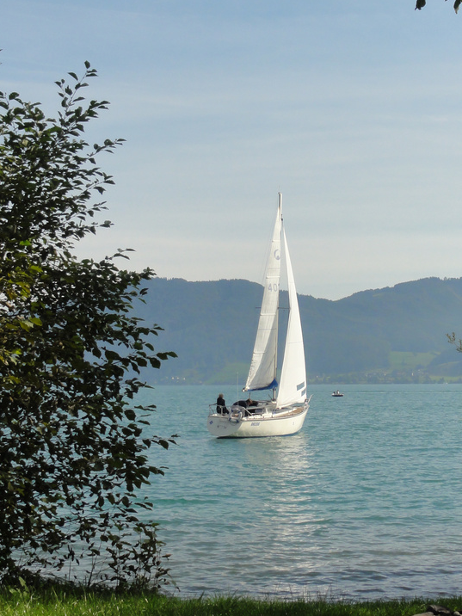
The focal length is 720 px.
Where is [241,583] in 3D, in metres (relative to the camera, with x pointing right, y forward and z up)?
(0.23, 15.95, -5.90)

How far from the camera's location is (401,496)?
30.1m

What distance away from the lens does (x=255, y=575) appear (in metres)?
16.9

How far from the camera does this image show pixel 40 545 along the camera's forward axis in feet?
30.4

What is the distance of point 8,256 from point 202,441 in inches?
2279

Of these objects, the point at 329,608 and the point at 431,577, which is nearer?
the point at 329,608

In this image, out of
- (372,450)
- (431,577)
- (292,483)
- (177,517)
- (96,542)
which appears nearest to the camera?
(431,577)

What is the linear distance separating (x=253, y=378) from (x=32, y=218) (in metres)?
55.3

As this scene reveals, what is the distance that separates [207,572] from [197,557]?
189 centimetres

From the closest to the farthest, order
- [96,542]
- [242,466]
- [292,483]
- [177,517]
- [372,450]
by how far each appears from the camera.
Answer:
[96,542]
[177,517]
[292,483]
[242,466]
[372,450]

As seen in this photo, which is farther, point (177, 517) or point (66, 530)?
point (177, 517)

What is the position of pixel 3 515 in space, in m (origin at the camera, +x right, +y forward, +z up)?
(-2.71, 8.94, -2.47)

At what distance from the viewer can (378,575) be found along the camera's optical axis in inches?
654

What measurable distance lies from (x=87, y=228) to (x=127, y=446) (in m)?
2.98

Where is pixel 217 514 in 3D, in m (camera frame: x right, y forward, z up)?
(-0.48, 26.51, -7.39)

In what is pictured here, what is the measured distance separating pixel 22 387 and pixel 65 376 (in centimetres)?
53

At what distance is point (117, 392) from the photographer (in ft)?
30.7

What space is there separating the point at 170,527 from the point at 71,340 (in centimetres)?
1589

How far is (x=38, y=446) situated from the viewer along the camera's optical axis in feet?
29.4

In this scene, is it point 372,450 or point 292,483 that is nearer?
point 292,483

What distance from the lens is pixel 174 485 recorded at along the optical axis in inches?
1395

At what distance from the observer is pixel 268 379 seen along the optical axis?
64.2m

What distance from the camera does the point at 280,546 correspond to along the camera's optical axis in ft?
66.8
